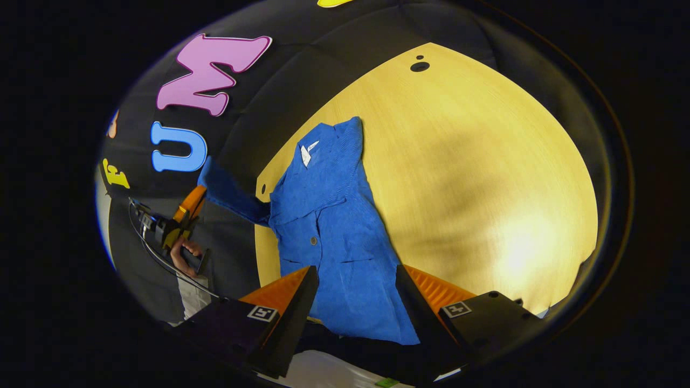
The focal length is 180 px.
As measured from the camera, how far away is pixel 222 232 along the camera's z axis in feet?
3.06

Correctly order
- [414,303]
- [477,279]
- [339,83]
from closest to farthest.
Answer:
[414,303]
[477,279]
[339,83]

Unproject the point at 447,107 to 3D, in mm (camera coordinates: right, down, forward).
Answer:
(182, -184, 229)

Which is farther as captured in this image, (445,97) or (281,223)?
(281,223)

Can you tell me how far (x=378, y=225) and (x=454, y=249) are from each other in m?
0.13

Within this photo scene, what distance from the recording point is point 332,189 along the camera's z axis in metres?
0.38

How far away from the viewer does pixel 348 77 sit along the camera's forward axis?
0.42 metres

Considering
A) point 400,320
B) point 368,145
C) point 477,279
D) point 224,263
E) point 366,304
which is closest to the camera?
point 477,279

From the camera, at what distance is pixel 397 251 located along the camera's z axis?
0.856 feet

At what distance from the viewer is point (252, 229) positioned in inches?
42.51

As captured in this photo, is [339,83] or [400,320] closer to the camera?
[400,320]

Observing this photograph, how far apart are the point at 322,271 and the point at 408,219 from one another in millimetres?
237

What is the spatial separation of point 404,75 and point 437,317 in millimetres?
501

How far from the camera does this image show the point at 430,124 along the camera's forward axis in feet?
0.83

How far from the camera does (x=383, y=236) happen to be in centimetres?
26.3

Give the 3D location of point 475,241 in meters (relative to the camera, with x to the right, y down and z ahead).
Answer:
(0.172, 0.065, 0.177)

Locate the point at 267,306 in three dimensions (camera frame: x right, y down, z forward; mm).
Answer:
(-46, 72, 75)

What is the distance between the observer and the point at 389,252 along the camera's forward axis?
9.93 inches

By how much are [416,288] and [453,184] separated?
18.5 centimetres

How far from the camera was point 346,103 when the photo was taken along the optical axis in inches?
17.52

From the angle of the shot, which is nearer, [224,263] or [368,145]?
[368,145]

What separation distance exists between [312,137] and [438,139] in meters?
0.37

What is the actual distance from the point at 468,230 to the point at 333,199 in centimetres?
26.3
